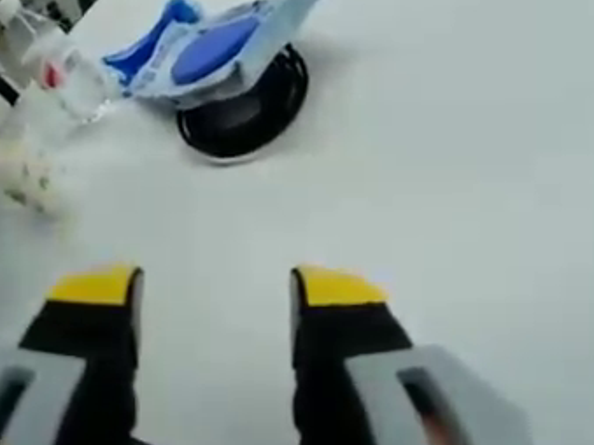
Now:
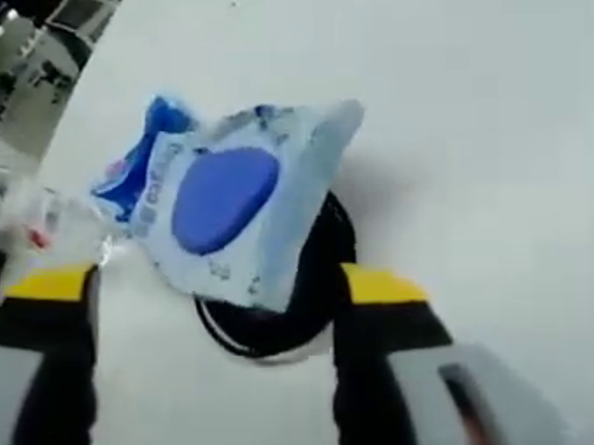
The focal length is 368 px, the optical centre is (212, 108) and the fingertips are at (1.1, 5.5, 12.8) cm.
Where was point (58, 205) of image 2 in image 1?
[77, 57]
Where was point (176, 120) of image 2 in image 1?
[187, 14]
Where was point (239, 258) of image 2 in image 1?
[218, 74]
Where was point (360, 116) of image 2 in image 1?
out of view
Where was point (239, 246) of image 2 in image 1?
[219, 70]
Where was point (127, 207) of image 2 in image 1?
[129, 75]
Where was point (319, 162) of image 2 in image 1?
[290, 13]
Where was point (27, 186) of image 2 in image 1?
[58, 33]
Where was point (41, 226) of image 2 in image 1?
[59, 65]
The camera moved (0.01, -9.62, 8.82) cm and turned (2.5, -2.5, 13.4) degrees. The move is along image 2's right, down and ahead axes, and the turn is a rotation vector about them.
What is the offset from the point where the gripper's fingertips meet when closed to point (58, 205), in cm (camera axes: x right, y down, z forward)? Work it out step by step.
Match in image 1: (77, 57)
Lens distortion: too large to triangulate
Depth by eye: about 31.0 cm
Right of the camera: about -14.2 cm
Down from the camera: about 9.0 cm
Offset = (right, down, depth) - fingertips = (-14.2, 9.0, 31.0) - (1.1, 5.5, 12.8) = (-15.3, 3.5, 18.2) cm
Between the fingers? no
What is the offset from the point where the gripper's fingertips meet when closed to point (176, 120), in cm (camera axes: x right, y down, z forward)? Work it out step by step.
Match in image 1: (187, 14)
Lens distortion: small
With the camera's turn undone = (187, 14) rotated by (-2.5, 2.5, -13.4) degrees = (184, 37)
Shift in y = 37 - 120 = -83 px
Pixels from centre = 37 - 108 = -71 px
Depth = (focal length * move down - pixels from centre * move ahead) / shift = (368 * (-9.62) - (-71) * 8.82) / (-83) = (-3540.16 - (-626.22)) / (-83) = -2913.94 / (-83) = 35.1 cm
Right of the camera = (x - centre x) * depth / focal length = (176 - 212) * 35.1 / 368 = -3.4 cm
Down from the camera = (y - centre y) * depth / focal length = (120 - 108) * 35.1 / 368 = 1.1 cm
Offset = (right, down, depth) - fingertips = (-3.4, 1.1, 35.1) - (1.1, 5.5, 12.8) = (-4.5, -4.4, 22.3) cm
Between the fingers? no
